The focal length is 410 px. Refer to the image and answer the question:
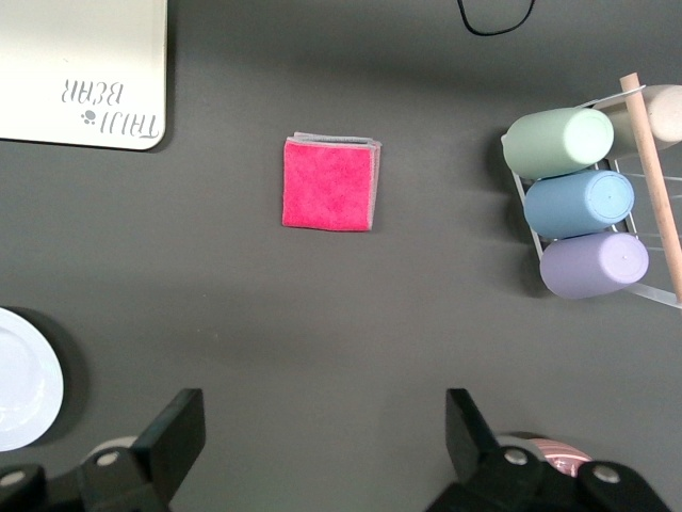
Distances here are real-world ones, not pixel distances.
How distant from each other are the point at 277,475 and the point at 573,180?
1.883ft

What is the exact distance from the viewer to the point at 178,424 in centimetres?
12.9

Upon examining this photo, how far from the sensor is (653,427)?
0.604 m

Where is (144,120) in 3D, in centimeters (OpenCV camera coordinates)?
(-26.8, -18.4, 54.9)

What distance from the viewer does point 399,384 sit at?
60.3 cm

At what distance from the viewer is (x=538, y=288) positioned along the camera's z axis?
1.889ft

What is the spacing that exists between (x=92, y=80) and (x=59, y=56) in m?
0.052

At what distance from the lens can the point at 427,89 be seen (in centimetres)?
53.7

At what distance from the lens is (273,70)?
0.538 m

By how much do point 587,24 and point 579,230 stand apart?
0.285 metres

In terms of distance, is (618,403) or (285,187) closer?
(285,187)

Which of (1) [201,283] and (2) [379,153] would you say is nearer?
(2) [379,153]

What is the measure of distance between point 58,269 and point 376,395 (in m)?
0.497

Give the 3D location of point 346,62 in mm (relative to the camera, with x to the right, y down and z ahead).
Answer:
(4, -254, 534)

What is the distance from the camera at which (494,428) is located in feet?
2.000

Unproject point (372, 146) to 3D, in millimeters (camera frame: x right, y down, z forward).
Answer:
(37, -143, 532)

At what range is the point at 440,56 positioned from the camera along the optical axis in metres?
0.530

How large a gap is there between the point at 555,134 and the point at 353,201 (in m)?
0.248

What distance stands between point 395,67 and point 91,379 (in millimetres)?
625

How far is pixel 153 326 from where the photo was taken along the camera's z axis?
1.963 feet

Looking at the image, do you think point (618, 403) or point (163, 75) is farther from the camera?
point (618, 403)
